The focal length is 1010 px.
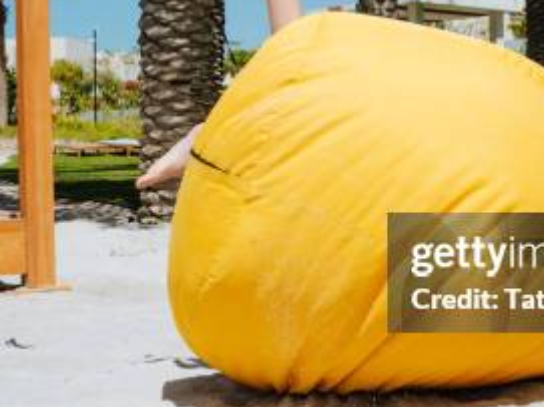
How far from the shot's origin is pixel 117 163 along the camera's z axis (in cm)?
2241

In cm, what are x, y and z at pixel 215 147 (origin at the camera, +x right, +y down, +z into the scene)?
(-19, -19, 336)

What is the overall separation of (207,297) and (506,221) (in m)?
0.99

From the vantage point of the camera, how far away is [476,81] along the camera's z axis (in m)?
3.31

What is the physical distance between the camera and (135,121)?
38.7 meters

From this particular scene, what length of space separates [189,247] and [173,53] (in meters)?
7.18

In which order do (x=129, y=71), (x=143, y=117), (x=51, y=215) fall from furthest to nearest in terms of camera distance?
(x=129, y=71) > (x=143, y=117) > (x=51, y=215)

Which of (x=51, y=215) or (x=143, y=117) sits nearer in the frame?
(x=51, y=215)

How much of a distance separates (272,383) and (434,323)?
2.11ft

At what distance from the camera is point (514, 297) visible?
10.5 feet

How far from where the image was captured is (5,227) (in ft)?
20.7

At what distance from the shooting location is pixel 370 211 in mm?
3079

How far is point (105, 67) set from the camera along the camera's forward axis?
185ft

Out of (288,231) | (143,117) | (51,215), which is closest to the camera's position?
(288,231)

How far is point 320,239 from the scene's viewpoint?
3.09 m

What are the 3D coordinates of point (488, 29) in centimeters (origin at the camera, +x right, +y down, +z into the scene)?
(1050, -845, 4821)

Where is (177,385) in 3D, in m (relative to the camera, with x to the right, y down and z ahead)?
(-0.35, 0.68, 3.80)

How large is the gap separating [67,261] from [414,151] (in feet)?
16.8

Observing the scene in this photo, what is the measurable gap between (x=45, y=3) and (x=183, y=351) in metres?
2.88

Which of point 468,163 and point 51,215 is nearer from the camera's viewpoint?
point 468,163

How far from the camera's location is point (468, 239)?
10.2 ft

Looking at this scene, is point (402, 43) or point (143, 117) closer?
point (402, 43)

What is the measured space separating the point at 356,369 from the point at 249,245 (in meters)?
0.55
